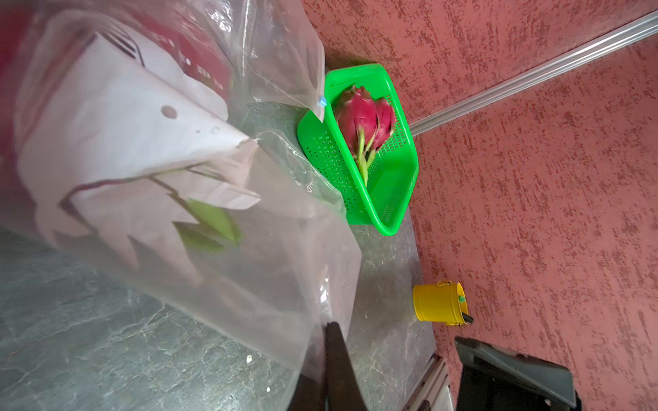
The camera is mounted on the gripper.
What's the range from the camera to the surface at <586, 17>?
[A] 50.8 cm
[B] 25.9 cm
A
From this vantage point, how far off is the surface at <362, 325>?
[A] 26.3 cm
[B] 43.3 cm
B
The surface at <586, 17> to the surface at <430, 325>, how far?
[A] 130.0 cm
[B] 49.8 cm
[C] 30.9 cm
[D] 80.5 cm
D
